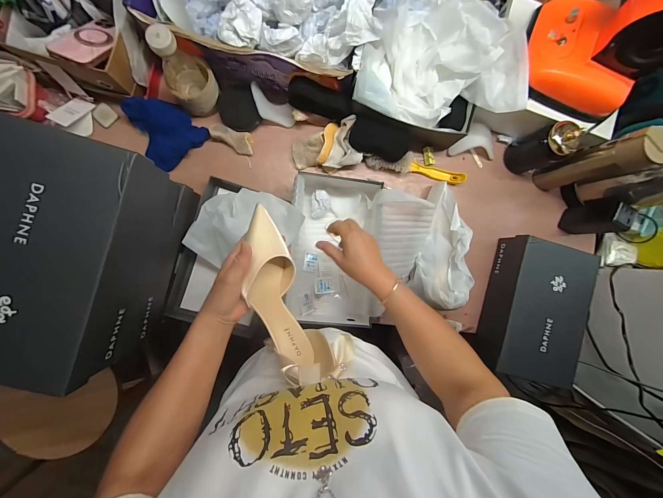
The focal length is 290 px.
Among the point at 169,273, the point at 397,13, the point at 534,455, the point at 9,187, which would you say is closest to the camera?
the point at 534,455

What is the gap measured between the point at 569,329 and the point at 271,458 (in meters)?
0.666

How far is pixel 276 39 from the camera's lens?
48.8 cm

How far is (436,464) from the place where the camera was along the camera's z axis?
227 millimetres

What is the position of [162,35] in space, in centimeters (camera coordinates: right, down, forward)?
(-26.5, -33.4, 45.0)

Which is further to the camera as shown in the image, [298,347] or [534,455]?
[298,347]

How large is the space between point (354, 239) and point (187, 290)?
1.321 ft

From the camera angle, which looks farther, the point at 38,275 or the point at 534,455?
the point at 38,275

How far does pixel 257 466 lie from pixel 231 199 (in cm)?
45.4

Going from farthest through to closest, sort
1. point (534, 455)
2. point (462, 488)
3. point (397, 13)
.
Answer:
point (397, 13)
point (534, 455)
point (462, 488)

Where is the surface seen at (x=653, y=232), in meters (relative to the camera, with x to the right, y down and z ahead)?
(0.759, -0.039, 0.677)

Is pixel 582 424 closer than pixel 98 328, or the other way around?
pixel 98 328

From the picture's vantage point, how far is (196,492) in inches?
8.82

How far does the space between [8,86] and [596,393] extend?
1.324 metres

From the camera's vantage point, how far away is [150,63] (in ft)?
1.935

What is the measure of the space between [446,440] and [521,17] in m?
0.784

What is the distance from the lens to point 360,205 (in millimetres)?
639

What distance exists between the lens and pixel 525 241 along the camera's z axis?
615 millimetres

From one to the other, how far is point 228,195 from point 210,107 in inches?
7.90

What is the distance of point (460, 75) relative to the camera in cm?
57.9

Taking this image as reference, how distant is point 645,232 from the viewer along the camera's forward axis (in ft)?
2.269

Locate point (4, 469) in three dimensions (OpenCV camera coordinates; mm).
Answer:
(-1087, 733, 955)

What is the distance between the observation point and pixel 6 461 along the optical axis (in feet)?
3.169
